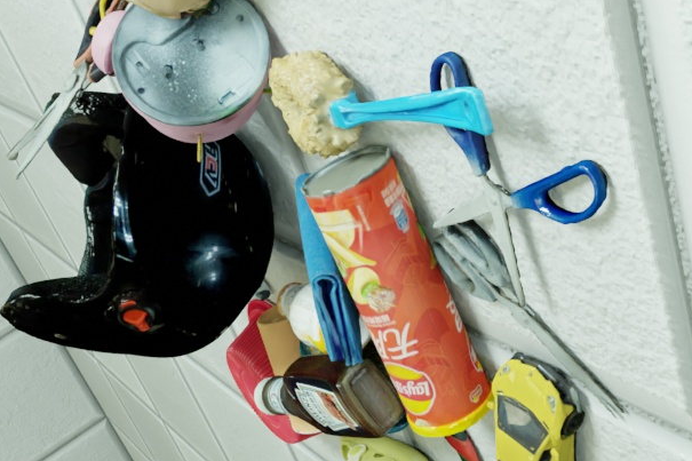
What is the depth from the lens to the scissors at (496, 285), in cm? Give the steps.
Edges: (465, 221), (615, 414)
Physical size across the line of sight ~ 16.6 cm
Size in pixels = sqrt((615 - 465)**2 + (414 - 221)**2) = 244 px
Focal length ~ 1050 px
Distance = focal length * physical size / size in pixels = 1050 * 16.6 / 244 = 71.4 cm
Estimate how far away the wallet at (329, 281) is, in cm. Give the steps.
Edges: (300, 174), (350, 365)
Physical size across the line of sight ~ 15.9 cm
Size in pixels = sqrt((350 - 300)**2 + (365 - 174)**2) = 197 px
Distance = focal length * physical size / size in pixels = 1050 * 15.9 / 197 = 84.7 cm
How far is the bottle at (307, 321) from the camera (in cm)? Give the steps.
Edges: (283, 286), (365, 345)
Physical size across the line of sight ~ 9.1 cm
Size in pixels = sqrt((365 - 283)**2 + (345 - 286)**2) = 101 px
Distance = focal length * physical size / size in pixels = 1050 * 9.1 / 101 = 94.6 cm
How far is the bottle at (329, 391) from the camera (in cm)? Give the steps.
Edges: (253, 397), (402, 405)
Physical size across the line of sight ~ 13.4 cm
Size in pixels = sqrt((402 - 253)**2 + (405 - 397)**2) = 149 px
Distance = focal length * physical size / size in pixels = 1050 * 13.4 / 149 = 94.4 cm
